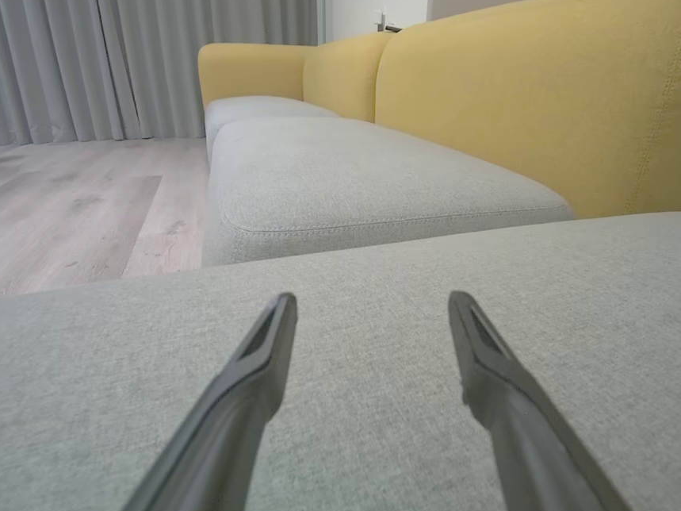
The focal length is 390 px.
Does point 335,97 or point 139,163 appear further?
point 139,163

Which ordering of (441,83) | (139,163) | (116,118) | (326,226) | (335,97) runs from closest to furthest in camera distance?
(326,226)
(441,83)
(335,97)
(139,163)
(116,118)

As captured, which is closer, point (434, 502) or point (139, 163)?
point (434, 502)

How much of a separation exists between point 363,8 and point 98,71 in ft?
6.509

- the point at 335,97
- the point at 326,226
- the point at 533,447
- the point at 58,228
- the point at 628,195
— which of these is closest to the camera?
the point at 533,447

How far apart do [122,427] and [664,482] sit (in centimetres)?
18.2

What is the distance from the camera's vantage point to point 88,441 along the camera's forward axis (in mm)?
132

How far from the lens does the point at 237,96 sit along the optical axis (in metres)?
2.536

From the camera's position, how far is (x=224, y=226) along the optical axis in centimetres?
49.5

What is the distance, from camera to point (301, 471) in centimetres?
11.9

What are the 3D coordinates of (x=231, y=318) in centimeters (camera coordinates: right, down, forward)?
(-5.6, 3.3, 20.4)

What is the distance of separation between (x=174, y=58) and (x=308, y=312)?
3.461m

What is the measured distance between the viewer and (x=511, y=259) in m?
0.272

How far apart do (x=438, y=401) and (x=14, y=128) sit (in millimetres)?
3767

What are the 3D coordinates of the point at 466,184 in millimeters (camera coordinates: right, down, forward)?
(188, -106, 572)

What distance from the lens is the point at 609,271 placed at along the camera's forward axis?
0.244 metres

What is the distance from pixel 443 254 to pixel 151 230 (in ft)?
4.257

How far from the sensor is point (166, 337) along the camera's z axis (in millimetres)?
190

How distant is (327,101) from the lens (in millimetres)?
2046

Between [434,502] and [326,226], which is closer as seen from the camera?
[434,502]

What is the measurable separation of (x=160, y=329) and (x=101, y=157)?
2777 mm

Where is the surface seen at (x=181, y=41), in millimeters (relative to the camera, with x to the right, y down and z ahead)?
(-1191, -1604, 3036)

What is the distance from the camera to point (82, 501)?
0.112 metres
